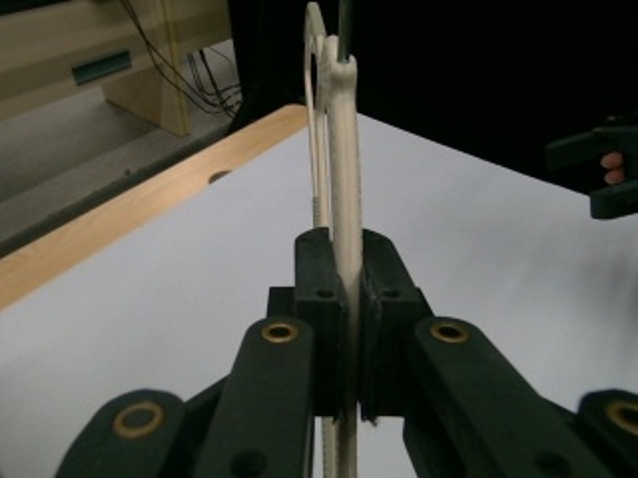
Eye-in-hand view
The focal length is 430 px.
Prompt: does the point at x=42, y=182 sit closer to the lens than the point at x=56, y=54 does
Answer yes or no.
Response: No

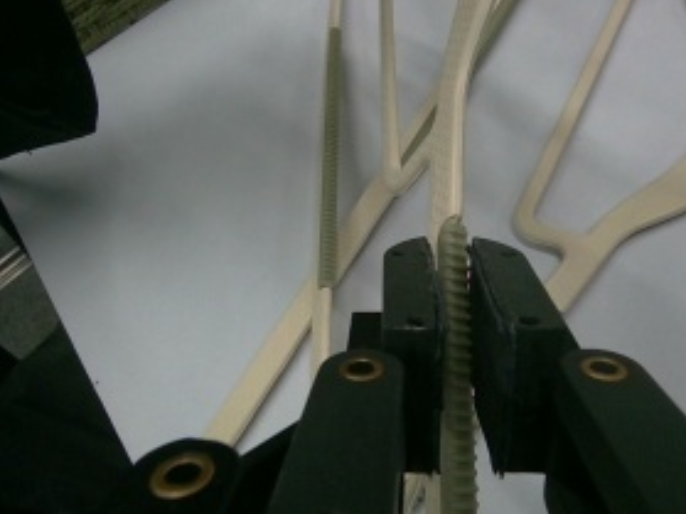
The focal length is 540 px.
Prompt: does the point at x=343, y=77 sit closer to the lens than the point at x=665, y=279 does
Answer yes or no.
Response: No

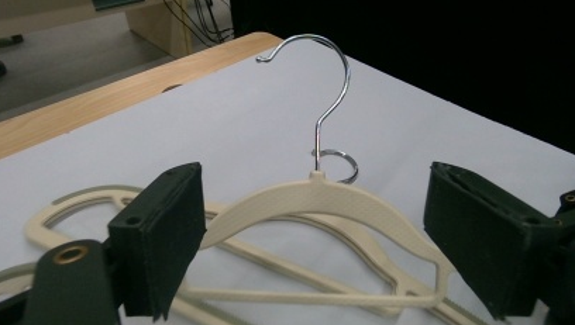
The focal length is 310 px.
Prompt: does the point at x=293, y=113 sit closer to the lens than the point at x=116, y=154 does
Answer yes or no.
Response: No

